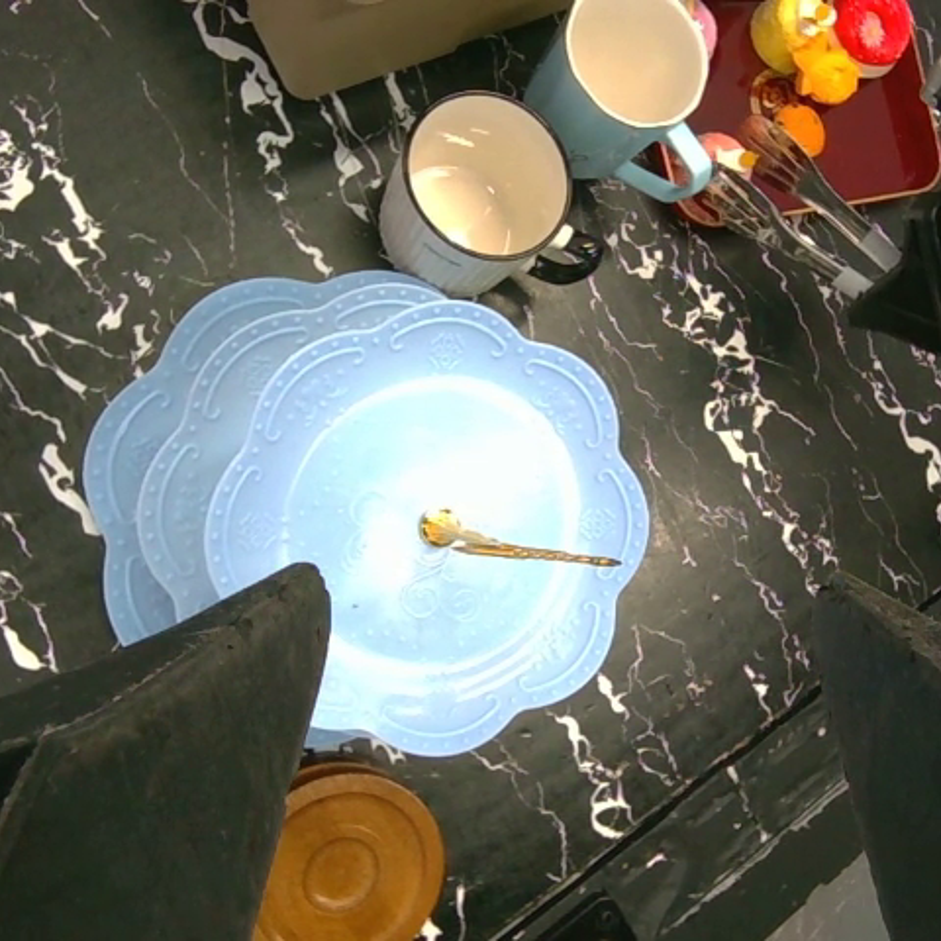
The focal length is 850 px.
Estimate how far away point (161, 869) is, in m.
0.090
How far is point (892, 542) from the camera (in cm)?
63.7
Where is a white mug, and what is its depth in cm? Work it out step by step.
Position in the image: (477, 197)
Opposite edges: (384, 242), (565, 167)
Size in the image = sqrt((565 - 384)**2 + (242 - 167)**2) = 196 px
True size ~ 10.8 cm
Depth = focal length * true size / size in the image = 850 * 10.8 / 196 = 46.8 cm
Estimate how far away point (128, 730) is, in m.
0.084
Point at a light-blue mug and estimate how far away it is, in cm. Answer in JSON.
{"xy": [616, 87], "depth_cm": 44.4}
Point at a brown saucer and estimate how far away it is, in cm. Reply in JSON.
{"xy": [355, 877], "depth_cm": 45.3}
